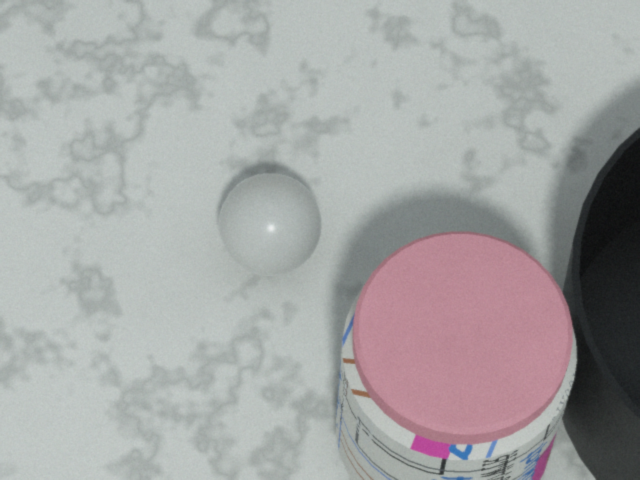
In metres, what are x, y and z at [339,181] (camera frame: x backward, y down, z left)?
(-1.089, -0.025, -0.008)

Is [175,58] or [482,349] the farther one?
[175,58]

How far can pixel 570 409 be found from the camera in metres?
1.023

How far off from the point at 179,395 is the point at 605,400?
0.185 meters

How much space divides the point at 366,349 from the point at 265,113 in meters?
0.195

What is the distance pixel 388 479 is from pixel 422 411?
0.214 ft

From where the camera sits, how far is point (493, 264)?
0.953 metres

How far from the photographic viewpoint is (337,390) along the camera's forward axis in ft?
3.444

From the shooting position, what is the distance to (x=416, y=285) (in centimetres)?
94.9

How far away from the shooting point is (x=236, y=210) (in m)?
1.041

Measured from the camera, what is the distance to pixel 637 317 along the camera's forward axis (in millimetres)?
1062

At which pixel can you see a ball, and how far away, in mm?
[270, 224], 1035 mm

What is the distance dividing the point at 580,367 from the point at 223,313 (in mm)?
164

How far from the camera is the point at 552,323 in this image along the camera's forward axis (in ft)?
3.096

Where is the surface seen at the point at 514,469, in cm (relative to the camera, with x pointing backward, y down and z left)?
(-96.9, 8.7, -7.4)

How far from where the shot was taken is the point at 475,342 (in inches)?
37.00

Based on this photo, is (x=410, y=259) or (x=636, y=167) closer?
(x=410, y=259)
